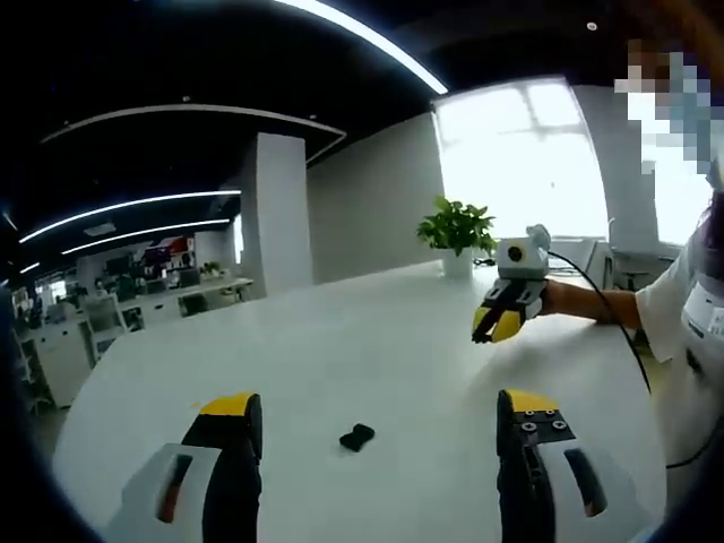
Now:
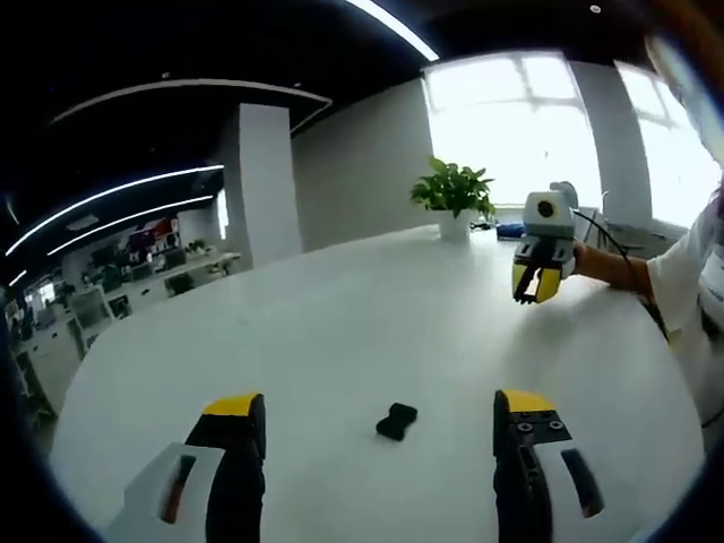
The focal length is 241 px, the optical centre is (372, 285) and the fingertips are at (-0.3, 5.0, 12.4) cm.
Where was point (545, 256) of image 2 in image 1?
[512, 298]
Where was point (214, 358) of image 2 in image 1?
[220, 373]
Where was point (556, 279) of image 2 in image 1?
[516, 321]
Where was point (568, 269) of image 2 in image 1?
[533, 310]
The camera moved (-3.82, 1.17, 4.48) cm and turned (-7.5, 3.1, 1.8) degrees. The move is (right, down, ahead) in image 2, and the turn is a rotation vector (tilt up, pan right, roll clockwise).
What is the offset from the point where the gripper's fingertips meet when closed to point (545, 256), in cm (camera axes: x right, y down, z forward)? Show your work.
Same point in image 1: (512, 298)
Lens distortion: too large to triangulate
Depth by eye ~ 23.9 cm
Right of the camera ~ 21.3 cm
Down from the camera ~ -3.6 cm
Offset = (right, down, depth) - fingertips = (21.3, -3.6, 23.9) - (-0.3, 5.0, 12.4) = (21.6, -8.6, 11.5) cm
Is that point where the fingertips would close? no
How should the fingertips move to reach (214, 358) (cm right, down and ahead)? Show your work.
Same point in image 1: (220, 373)
Lens distortion: too large to triangulate
Depth by eye ~ 26.2 cm
Right of the camera ~ -21.3 cm
Down from the camera ~ 9.7 cm
Offset = (right, down, depth) - fingertips = (-21.3, 9.7, 26.2) - (-0.3, 5.0, 12.4) = (-21.0, 4.7, 13.8) cm
Is that point where the fingertips would close? no
